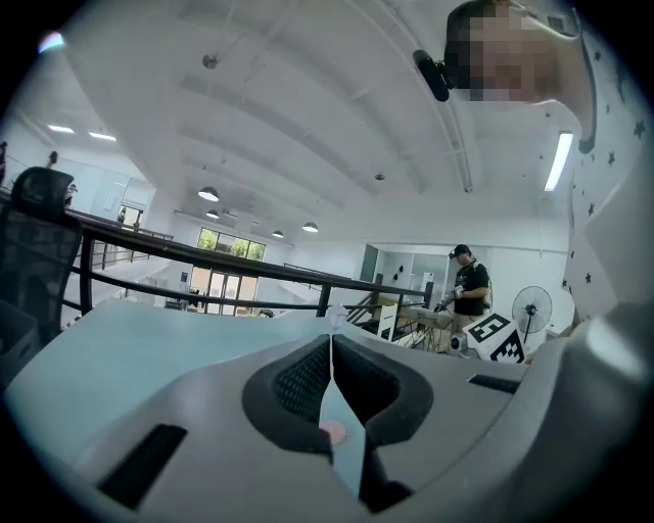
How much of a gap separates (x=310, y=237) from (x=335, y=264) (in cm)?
205.8

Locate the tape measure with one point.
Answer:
(333, 433)

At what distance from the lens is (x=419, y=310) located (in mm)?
1964

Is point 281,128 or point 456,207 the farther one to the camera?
point 456,207

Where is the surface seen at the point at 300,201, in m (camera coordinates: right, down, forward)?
(-1.070, -2.267, 5.810)

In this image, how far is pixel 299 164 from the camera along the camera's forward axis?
3.835m

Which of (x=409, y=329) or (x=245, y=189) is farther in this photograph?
(x=245, y=189)

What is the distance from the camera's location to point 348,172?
12.371ft

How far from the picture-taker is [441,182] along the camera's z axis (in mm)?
2982

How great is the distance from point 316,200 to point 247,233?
129.44 inches

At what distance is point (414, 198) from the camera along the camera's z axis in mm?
3798

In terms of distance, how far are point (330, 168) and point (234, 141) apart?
257.5 cm

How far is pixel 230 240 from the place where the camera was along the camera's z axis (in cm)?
600.4

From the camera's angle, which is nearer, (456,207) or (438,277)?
(456,207)

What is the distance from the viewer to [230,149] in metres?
3.095

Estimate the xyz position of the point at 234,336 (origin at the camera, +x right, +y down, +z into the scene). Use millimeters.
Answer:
(-335, 277, 470)

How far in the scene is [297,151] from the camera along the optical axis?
3.320m

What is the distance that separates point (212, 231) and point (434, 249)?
8608 millimetres
